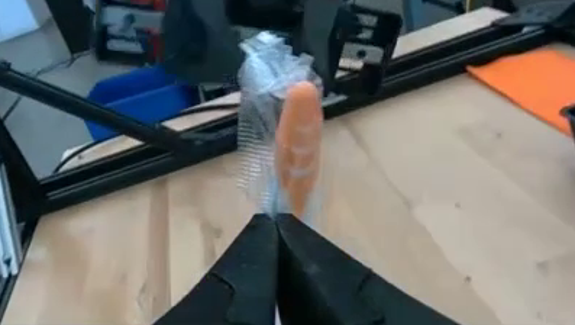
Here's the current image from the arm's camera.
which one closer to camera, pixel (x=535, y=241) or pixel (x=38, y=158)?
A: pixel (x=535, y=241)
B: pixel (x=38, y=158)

A

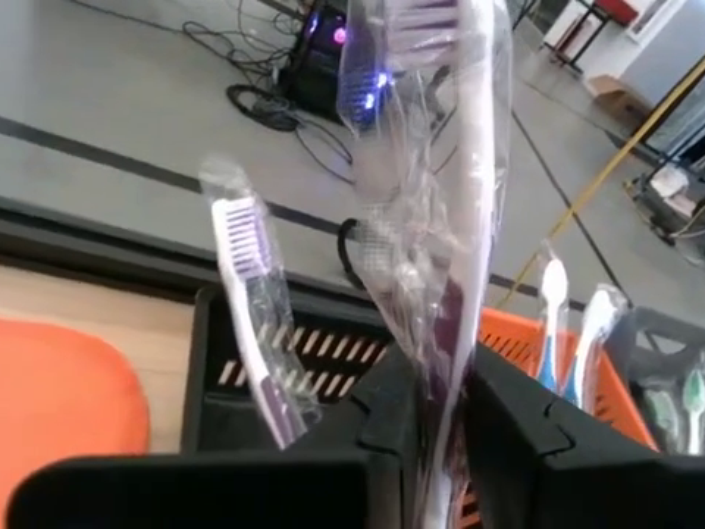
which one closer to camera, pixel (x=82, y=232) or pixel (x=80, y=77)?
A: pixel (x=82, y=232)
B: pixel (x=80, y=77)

A

